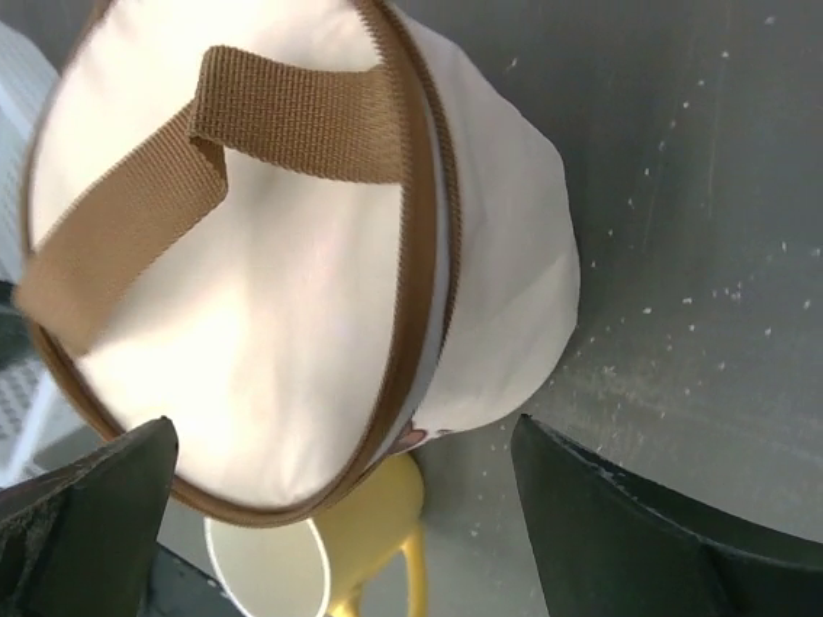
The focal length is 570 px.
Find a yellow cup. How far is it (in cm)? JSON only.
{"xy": [295, 574], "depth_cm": 29.6}
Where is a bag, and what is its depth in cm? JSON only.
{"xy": [298, 238], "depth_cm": 13.5}
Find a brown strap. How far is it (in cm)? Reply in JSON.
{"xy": [324, 124], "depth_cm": 12.4}
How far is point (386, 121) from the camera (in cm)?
12.0
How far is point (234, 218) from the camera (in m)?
0.143
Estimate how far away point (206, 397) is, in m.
0.159
